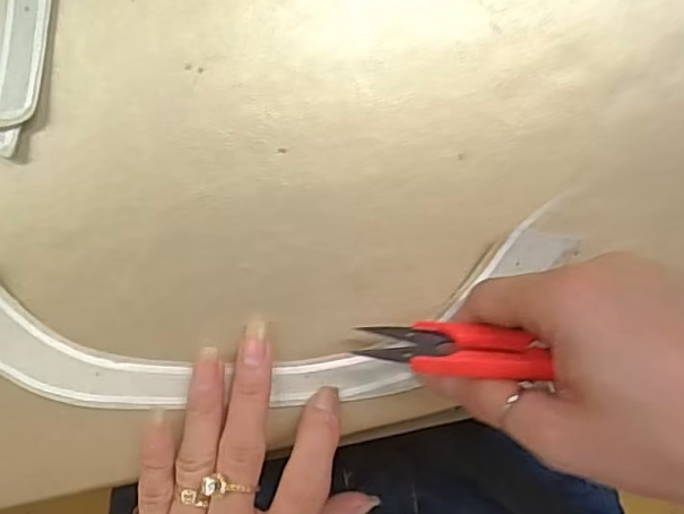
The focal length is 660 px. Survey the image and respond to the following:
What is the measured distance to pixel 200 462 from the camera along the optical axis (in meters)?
0.253

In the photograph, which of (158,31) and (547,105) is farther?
(547,105)

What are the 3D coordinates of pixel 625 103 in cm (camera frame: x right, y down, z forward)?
(11.9, -6.4, 28.9)

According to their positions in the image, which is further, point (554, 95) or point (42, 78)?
point (554, 95)

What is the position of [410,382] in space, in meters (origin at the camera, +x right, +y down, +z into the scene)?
(0.028, 0.051, 0.275)

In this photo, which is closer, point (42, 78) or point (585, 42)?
point (42, 78)

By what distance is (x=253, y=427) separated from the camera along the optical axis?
254 millimetres

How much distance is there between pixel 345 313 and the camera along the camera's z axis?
27.3 centimetres

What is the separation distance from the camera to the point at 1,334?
249mm

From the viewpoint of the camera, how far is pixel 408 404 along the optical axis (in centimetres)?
28.1

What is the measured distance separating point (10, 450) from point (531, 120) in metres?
0.249

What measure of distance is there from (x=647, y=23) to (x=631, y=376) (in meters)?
0.160

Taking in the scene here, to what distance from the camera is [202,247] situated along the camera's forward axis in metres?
0.264

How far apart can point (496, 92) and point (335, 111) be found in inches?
2.68

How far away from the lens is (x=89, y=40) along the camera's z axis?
25.1 cm

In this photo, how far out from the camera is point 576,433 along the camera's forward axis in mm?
221

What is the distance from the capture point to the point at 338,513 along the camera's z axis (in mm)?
289

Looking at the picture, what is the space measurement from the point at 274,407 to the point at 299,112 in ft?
0.396

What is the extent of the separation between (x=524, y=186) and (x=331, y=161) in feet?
0.267

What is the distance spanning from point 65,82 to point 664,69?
0.247 m

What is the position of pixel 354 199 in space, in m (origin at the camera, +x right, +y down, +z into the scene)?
(0.005, -0.023, 0.272)
